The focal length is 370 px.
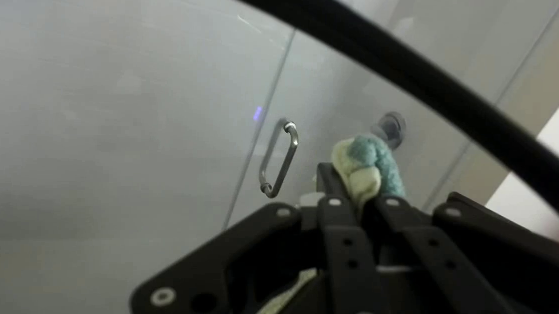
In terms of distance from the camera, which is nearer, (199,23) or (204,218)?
(199,23)

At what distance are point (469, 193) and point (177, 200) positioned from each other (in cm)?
132.2

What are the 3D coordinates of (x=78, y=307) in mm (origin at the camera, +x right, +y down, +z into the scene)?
(-941, 705, 1721)

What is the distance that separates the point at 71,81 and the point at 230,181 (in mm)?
843

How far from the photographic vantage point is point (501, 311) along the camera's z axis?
74 mm

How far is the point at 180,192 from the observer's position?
5.986 ft

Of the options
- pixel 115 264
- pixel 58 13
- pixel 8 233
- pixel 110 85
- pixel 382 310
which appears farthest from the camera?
pixel 115 264

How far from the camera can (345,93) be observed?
65.49 inches

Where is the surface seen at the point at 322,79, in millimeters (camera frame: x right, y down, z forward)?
(197, -355, 1667)

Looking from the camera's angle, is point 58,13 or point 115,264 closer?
point 58,13

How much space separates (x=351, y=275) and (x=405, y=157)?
139.0cm

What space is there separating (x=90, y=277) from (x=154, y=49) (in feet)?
3.909

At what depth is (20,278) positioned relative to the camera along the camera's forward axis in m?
1.684

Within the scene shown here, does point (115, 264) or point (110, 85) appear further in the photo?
point (115, 264)

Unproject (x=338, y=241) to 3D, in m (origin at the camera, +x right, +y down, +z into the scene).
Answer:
(0.016, 0.023, 0.100)

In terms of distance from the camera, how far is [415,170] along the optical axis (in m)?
1.334

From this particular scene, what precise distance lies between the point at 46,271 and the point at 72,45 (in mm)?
1105

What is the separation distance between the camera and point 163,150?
166.8 centimetres

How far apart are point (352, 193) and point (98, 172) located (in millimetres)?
1709

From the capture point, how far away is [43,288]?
1698 millimetres

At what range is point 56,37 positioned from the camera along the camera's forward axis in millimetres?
1290

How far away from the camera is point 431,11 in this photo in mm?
1492

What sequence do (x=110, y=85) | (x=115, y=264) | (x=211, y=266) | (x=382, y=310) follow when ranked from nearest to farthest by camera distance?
(x=382, y=310) → (x=211, y=266) → (x=110, y=85) → (x=115, y=264)
